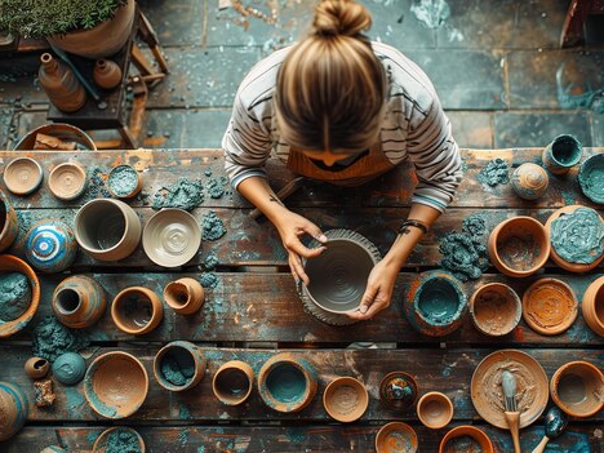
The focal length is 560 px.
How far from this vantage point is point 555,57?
3.57 metres

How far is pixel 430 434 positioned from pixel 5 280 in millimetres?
1898

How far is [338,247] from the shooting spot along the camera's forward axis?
7.77ft

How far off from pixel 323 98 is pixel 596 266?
154 centimetres

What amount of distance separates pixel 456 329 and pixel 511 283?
1.04ft

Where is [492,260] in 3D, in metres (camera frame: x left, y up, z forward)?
(-0.82, -0.14, 2.36)

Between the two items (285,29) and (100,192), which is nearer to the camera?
(100,192)

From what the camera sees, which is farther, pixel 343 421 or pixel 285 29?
pixel 285 29

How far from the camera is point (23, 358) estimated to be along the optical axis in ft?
8.04

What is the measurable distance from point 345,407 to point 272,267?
67 centimetres

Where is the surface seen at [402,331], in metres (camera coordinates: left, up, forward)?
(-0.43, -0.45, 2.37)

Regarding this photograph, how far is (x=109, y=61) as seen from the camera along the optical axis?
3175 millimetres

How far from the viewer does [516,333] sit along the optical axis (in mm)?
2335

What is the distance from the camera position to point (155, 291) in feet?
8.07

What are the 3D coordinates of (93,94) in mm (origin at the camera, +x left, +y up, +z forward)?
(1168, 739, 3190)

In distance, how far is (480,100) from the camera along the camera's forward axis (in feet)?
11.7

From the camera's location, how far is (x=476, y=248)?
7.89ft

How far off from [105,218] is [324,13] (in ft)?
4.89

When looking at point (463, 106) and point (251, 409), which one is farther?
point (463, 106)

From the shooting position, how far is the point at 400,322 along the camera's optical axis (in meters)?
2.38

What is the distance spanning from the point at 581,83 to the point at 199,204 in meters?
2.58
